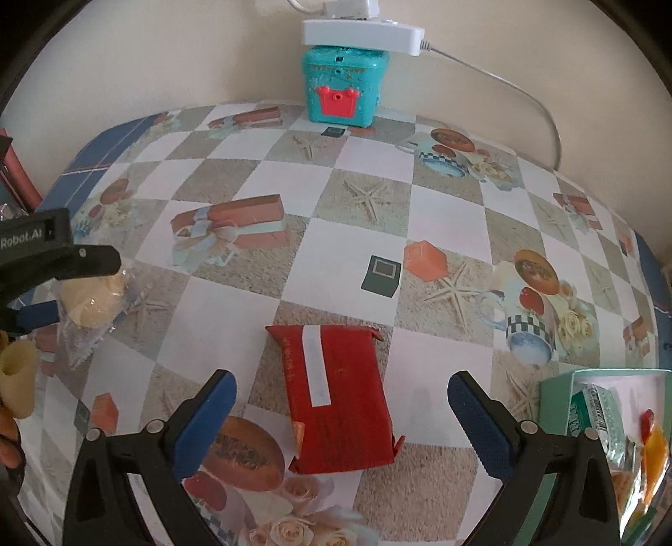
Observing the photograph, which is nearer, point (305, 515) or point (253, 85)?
point (305, 515)

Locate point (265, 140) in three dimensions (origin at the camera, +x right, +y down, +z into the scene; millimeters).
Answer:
(-75, -155, 217)

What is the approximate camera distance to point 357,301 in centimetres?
14.8

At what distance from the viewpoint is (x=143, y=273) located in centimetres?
15.0

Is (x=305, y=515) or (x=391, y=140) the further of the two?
(x=391, y=140)

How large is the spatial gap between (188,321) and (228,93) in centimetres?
33.7

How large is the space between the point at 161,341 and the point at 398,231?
6.79 inches

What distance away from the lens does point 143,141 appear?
0.771ft

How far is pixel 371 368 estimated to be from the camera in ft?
0.347

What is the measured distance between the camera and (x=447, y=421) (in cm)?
12.0

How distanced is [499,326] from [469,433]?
89mm

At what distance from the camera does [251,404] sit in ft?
0.399

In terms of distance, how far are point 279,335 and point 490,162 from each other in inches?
10.86

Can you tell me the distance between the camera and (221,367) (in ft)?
0.422

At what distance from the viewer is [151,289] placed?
14.5cm

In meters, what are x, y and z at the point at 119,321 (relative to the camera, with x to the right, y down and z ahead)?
(-0.157, 0.018, 0.134)
